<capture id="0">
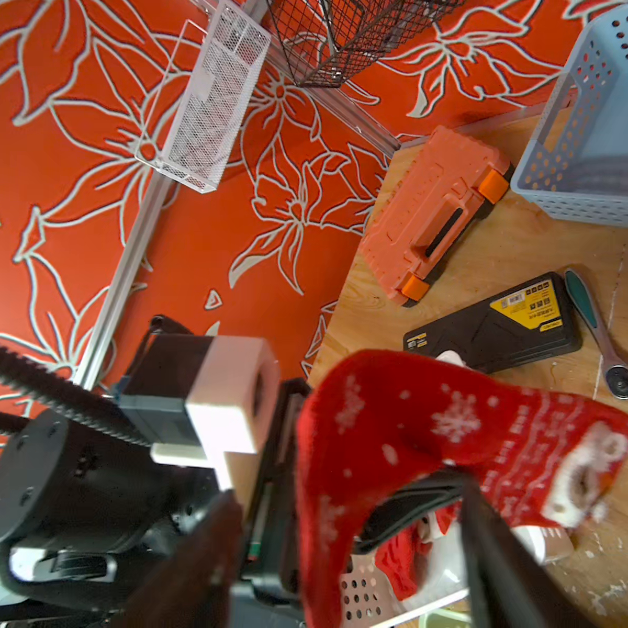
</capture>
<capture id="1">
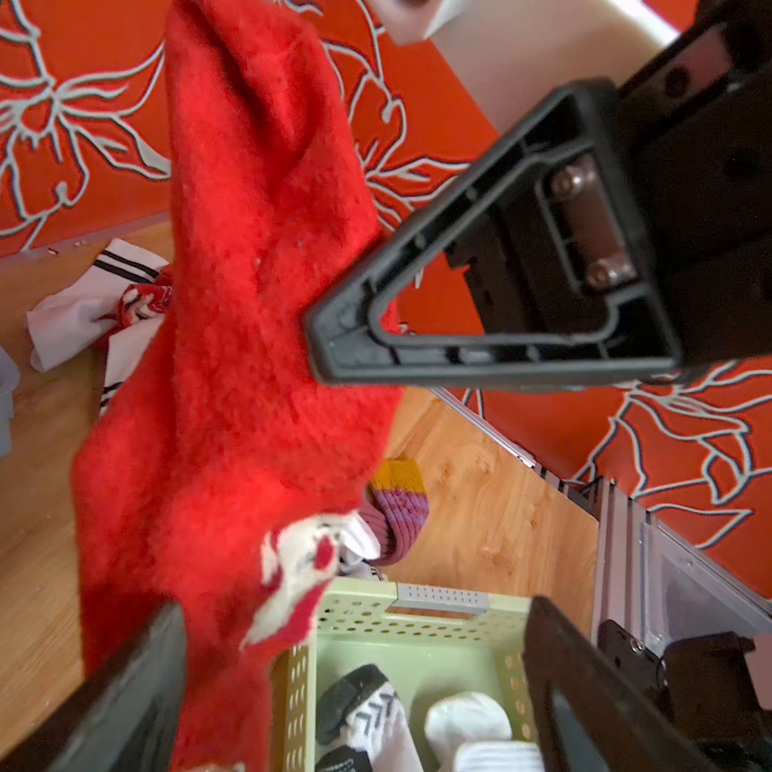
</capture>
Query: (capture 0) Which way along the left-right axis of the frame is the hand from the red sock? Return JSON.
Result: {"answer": "left"}
